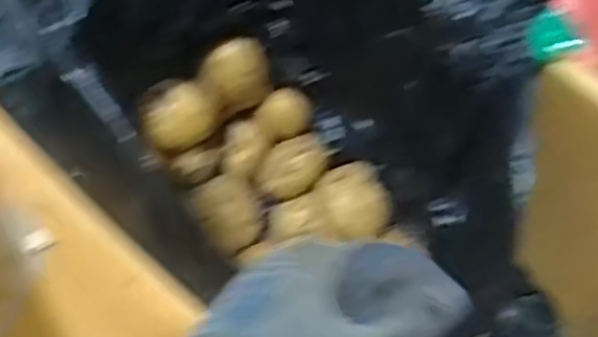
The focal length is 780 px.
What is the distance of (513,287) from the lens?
0.74 metres

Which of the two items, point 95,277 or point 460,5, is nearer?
point 95,277

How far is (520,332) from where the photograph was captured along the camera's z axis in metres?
0.71

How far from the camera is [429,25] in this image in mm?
594

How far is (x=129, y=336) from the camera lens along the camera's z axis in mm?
465

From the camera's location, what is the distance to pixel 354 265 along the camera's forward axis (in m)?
0.33

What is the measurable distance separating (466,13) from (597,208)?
17.8 cm

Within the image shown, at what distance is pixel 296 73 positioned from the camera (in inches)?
30.20

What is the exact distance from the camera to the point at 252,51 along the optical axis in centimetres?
75.6

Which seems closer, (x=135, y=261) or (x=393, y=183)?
(x=135, y=261)

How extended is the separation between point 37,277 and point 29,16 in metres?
0.18

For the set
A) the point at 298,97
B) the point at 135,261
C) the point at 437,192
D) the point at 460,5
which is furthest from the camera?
the point at 298,97

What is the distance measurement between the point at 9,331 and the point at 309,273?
0.29 meters

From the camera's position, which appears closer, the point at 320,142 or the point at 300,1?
the point at 300,1

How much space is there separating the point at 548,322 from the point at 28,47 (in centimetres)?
51.6

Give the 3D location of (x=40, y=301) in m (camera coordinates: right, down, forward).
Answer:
(-0.166, 0.085, 0.484)

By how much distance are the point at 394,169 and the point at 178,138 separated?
0.22 meters

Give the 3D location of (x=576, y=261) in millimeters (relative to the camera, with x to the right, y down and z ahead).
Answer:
(228, 77, 662)

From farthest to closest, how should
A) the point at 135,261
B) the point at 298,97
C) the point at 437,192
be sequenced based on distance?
the point at 298,97 → the point at 437,192 → the point at 135,261

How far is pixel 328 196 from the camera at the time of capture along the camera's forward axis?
804 mm

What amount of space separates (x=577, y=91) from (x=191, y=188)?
1.300 feet

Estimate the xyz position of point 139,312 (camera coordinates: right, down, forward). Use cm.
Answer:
(-9.8, 8.8, 46.5)

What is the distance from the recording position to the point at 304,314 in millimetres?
294
